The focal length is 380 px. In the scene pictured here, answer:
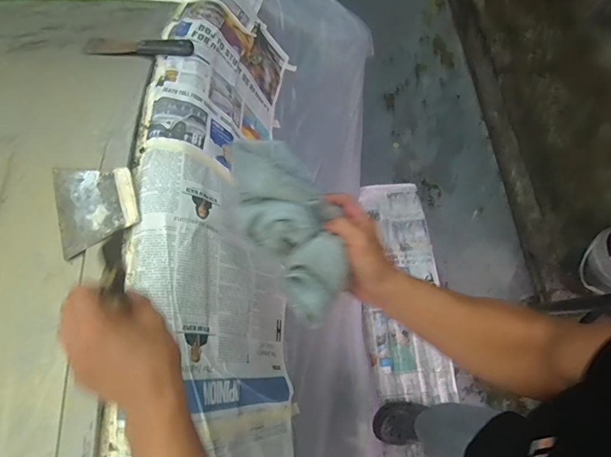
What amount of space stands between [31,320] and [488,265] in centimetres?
224.6

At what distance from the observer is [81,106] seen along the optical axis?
0.61 m

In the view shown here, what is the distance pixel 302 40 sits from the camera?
1044 mm

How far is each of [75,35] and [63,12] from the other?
9.5cm

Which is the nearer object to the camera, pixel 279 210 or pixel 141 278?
pixel 279 210

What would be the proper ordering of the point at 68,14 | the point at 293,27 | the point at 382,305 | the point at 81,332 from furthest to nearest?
1. the point at 293,27
2. the point at 68,14
3. the point at 382,305
4. the point at 81,332

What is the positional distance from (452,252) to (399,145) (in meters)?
0.72

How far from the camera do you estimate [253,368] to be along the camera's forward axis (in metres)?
0.56

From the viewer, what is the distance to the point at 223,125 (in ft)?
2.21

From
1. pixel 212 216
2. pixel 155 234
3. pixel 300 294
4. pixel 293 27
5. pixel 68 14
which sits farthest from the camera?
pixel 293 27

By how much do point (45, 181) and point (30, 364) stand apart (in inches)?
9.74

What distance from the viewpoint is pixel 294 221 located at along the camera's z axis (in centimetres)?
44.3

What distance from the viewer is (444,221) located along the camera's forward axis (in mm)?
2284

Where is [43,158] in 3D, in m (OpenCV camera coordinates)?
(-0.383, -0.102, 0.557)

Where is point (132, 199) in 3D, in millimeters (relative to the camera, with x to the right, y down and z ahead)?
(-240, -40, 528)

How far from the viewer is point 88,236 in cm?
50.5

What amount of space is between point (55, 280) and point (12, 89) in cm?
36.4

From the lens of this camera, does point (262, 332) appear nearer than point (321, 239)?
No

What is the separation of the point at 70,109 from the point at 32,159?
106 millimetres

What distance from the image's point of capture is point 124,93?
0.62 metres

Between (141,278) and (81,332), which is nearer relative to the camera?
(81,332)

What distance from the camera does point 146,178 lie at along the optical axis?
21.62 inches

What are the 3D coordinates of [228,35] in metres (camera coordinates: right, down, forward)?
(-0.158, -0.397, 0.781)
